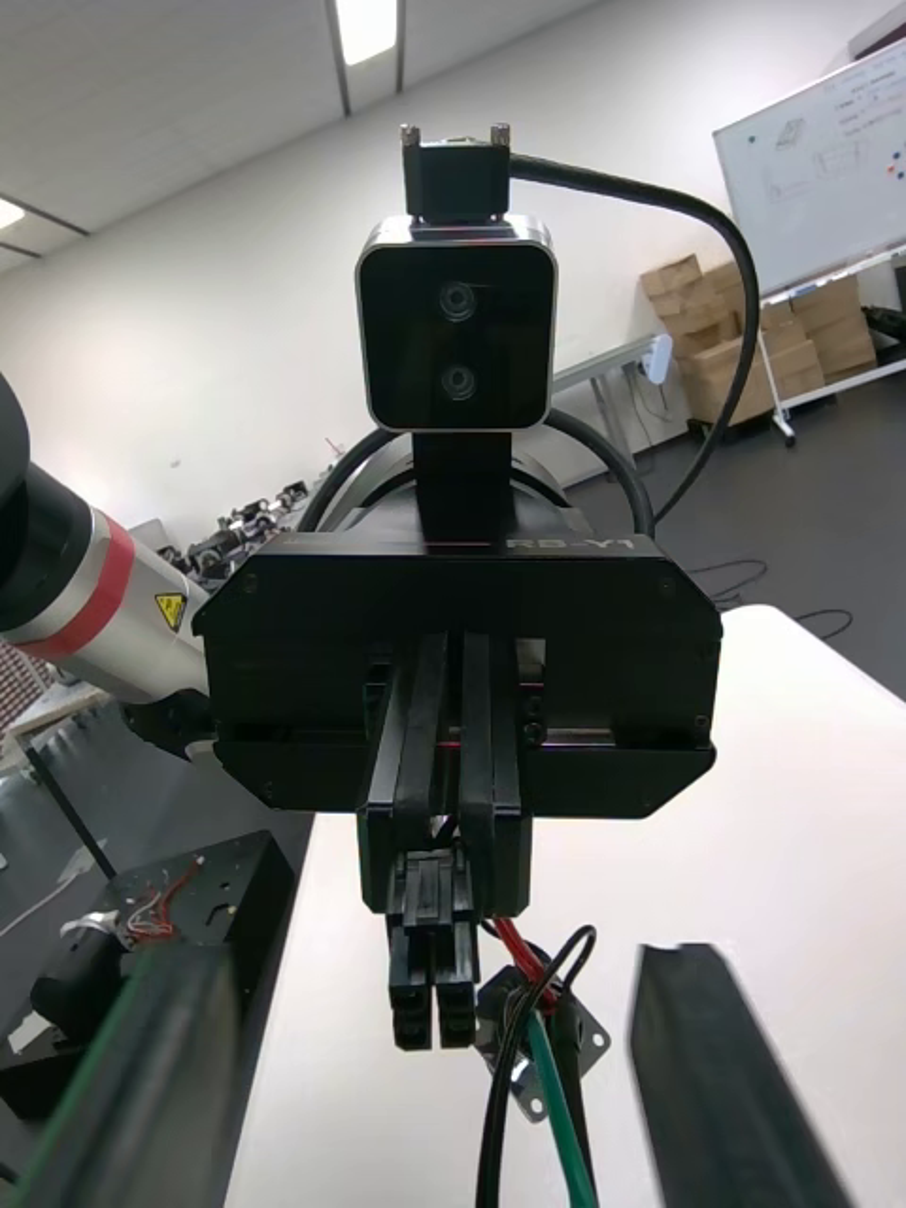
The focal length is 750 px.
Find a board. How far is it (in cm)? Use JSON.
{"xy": [829, 174], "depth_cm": 387.6}
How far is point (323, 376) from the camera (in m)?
4.649
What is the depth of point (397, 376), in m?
0.163
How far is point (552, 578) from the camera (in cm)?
15.6
